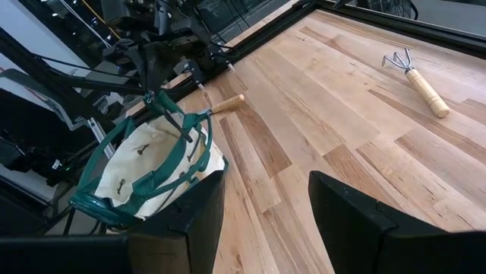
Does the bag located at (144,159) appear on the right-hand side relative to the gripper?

Nope

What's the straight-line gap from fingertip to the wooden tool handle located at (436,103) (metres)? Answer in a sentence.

It measures 0.341 metres.

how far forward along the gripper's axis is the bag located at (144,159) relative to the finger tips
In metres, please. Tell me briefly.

Around 0.291 metres forward.

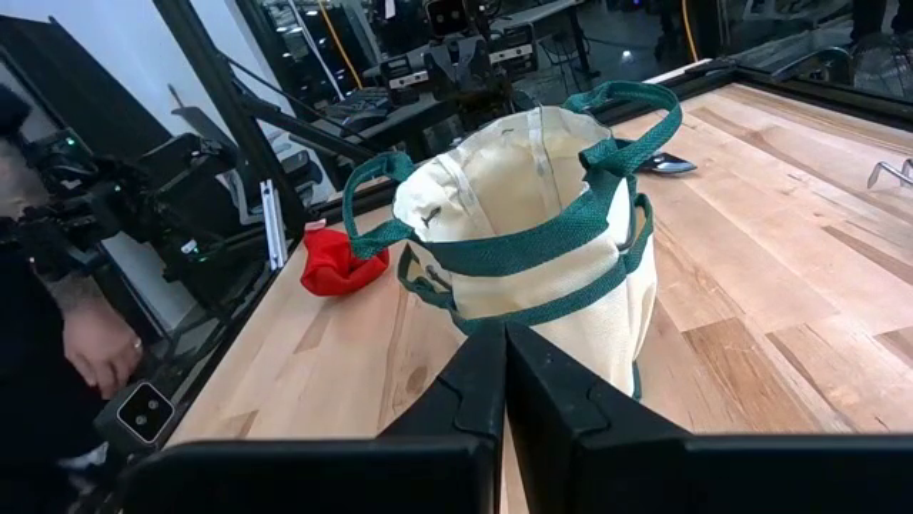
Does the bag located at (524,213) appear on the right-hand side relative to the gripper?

Yep

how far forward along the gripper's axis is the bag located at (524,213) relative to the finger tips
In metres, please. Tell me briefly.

Around 0.274 metres forward.

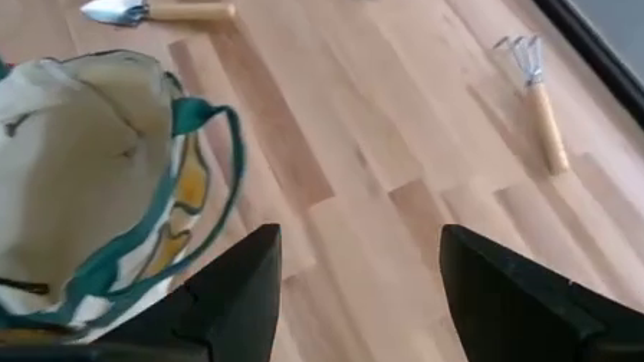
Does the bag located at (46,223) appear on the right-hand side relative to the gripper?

Nope

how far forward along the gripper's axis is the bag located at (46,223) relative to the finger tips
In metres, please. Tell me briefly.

Around 0.240 metres forward.

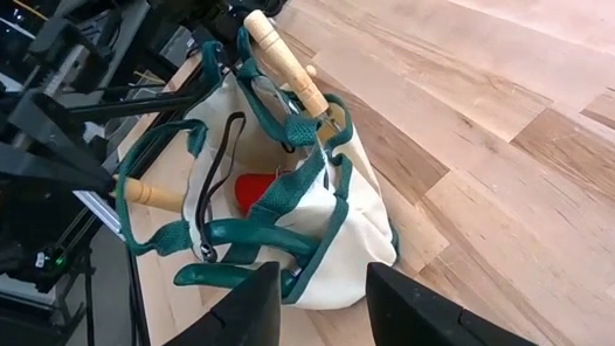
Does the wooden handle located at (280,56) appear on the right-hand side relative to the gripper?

Nope

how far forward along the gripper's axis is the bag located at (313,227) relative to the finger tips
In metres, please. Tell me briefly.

Around 0.126 metres forward.

